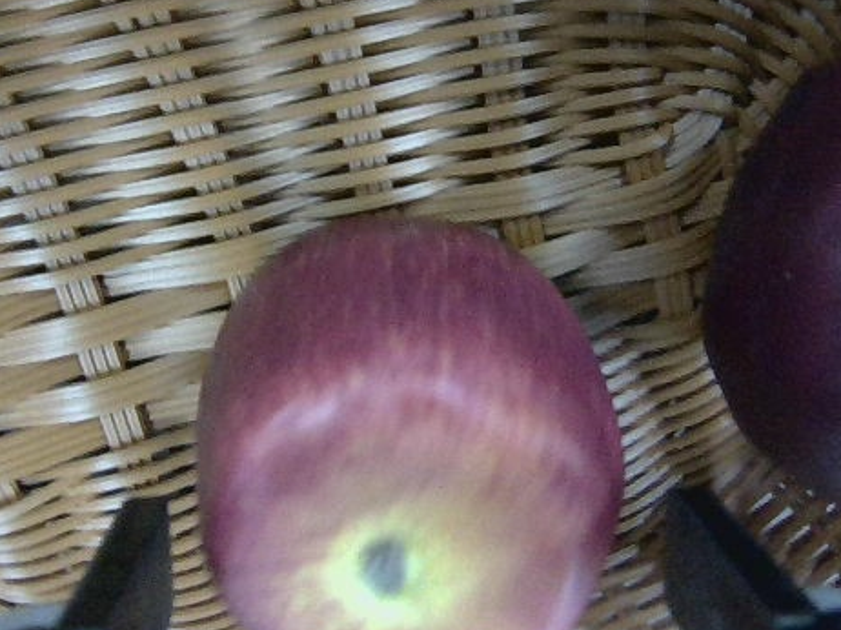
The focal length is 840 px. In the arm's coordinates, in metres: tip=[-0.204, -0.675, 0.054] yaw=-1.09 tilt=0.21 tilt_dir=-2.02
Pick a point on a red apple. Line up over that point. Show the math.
Red apple: at (410, 465)
Spot straight below the gripper: (413, 520)
Offset right in the image ~ -0.006 m
Offset up in the image ~ 0.029 m
Image right, in the arm's axes = (cos(yaw), sin(yaw)) = (cos(-1.09), sin(-1.09)) = (0.462, -0.887)
Image up, in the arm's axes = (-sin(yaw), cos(yaw)) = (0.887, 0.462)
Move = offset right * image right + offset up * image up = -0.006 * (0.462, -0.887) + 0.029 * (0.887, 0.462) = (0.023, 0.019) m
Target = tip + move = (-0.204, -0.675) + (0.023, 0.019) = (-0.181, -0.656) m
Length of the move = sqrt(0.023**2 + 0.019**2) = 0.030 m
Already lined up (within 0.02 m)? 0.030 >= 0.02, so no
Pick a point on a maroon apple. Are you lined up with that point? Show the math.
Maroon apple: at (838, 284)
Spot straight below the gripper: (413, 520)
Offset right in the image ~ 0.065 m
Offset up in the image ~ 0.051 m
Image right, in the arm's axes = (cos(yaw), sin(yaw)) = (cos(-1.09), sin(-1.09)) = (0.462, -0.887)
Image up, in the arm's axes = (-sin(yaw), cos(yaw)) = (0.887, 0.462)
Move = offset right * image right + offset up * image up = 0.065 * (0.462, -0.887) + 0.051 * (0.887, 0.462) = (0.075, -0.034) m
Target = tip + move = (-0.204, -0.675) + (0.075, -0.034) = (-0.129, -0.709) m
Length of the move = sqrt(0.075**2 + (-0.034)**2) = 0.082 m
Lined up (within 0.02 m)? 0.082 >= 0.02, so no
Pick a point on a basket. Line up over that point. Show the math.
Basket: at (219, 137)
Spot straight below the gripper: (413, 520)
Offset right in the image ~ -0.034 m
Offset up in the image ~ 0.069 m
Image right, in the arm's axes = (cos(yaw), sin(yaw)) = (cos(-1.09), sin(-1.09)) = (0.462, -0.887)
Image up, in the arm's axes = (-sin(yaw), cos(yaw)) = (0.887, 0.462)
Move = offset right * image right + offset up * image up = -0.034 * (0.462, -0.887) + 0.069 * (0.887, 0.462) = (0.045, 0.062) m
Target = tip + move = (-0.204, -0.675) + (0.045, 0.062) = (-0.159, -0.613) m
Length of the move = sqrt(0.045**2 + 0.062**2) = 0.077 m
Already lined up (within 0.02 m)? 0.077 >= 0.02, so no
